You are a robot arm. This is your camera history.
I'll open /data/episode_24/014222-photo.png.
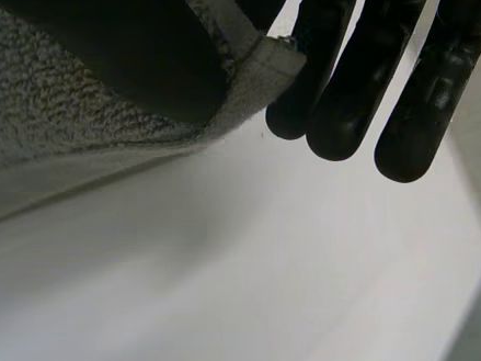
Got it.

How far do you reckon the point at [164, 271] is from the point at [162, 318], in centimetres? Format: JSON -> {"value_cm": 2.7}
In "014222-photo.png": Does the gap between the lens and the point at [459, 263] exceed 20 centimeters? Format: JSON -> {"value": true}
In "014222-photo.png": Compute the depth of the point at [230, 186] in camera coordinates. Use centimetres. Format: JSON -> {"value_cm": 31.7}
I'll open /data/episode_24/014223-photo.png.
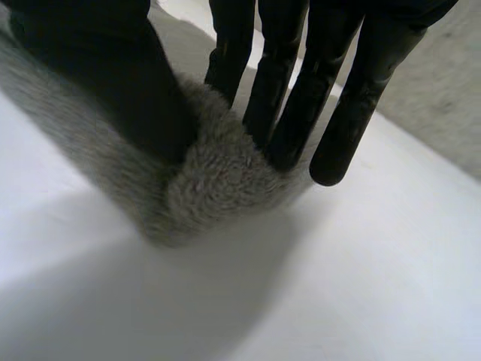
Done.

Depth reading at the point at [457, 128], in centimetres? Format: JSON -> {"value_cm": 53.0}
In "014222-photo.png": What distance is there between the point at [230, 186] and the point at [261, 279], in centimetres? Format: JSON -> {"value_cm": 7.1}
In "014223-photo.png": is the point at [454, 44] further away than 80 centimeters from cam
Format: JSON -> {"value": false}
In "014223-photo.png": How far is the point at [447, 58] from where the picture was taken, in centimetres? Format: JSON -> {"value_cm": 51.7}
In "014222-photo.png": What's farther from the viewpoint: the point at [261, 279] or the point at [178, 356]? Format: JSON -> {"value": "point at [261, 279]"}
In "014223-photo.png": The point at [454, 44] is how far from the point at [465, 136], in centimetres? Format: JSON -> {"value_cm": 16.1}
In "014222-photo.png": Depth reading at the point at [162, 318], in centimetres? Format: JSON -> {"value_cm": 26.0}
